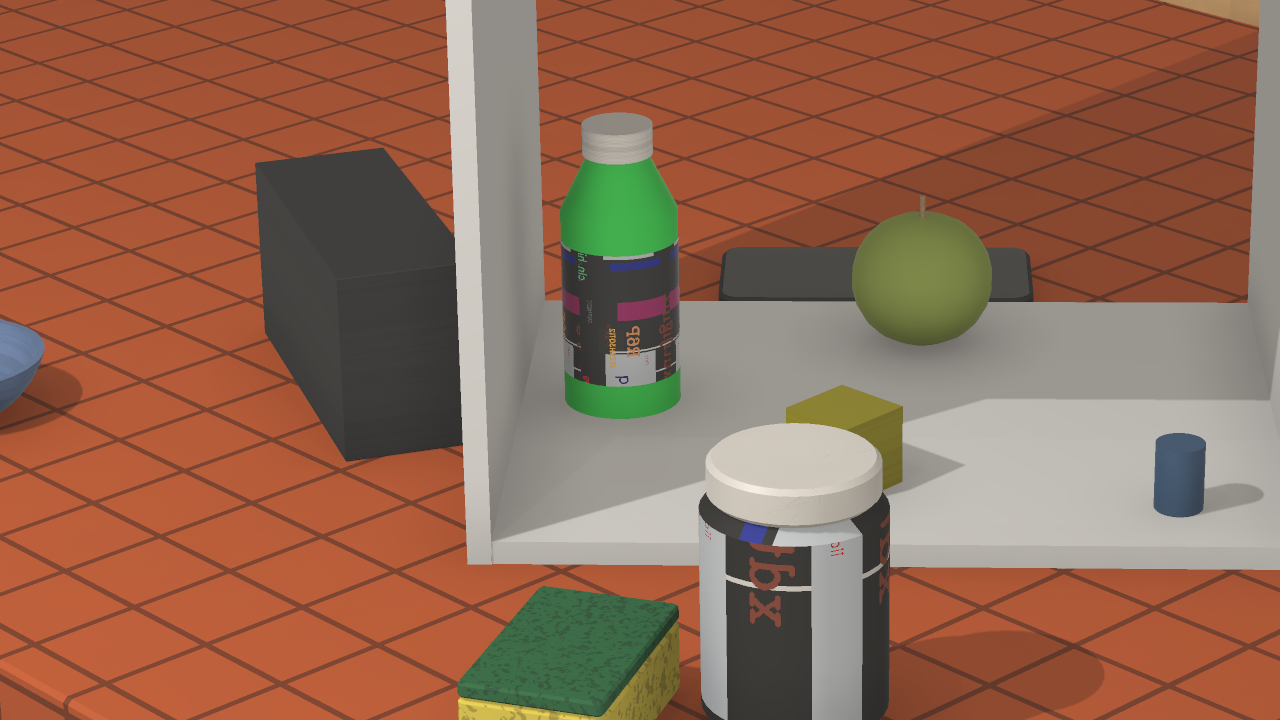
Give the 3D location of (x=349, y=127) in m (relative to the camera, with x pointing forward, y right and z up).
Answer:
(2.095, -0.153, 0.123)

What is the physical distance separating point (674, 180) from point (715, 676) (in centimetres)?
60.9

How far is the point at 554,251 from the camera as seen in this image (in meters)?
1.916

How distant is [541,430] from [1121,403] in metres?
0.249

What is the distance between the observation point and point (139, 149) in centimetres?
206.9

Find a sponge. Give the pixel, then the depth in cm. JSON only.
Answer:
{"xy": [577, 660], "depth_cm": 142.6}

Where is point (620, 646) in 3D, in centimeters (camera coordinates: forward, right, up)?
(143.6, -0.7, -10.4)

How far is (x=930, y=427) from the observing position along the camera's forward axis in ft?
5.519

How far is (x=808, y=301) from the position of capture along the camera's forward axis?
182.1 centimetres

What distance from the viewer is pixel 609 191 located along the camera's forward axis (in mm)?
1666

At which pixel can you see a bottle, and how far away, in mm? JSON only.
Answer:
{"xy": [620, 275], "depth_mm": 1672}

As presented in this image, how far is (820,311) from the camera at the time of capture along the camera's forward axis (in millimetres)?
1809

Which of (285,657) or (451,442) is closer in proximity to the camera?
(285,657)

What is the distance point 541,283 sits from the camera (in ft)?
5.940

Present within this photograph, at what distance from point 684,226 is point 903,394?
0.851ft

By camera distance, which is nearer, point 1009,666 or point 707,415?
point 1009,666

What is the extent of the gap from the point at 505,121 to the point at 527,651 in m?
0.287

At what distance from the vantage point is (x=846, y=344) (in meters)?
1.771

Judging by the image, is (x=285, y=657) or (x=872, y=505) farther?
(x=285, y=657)
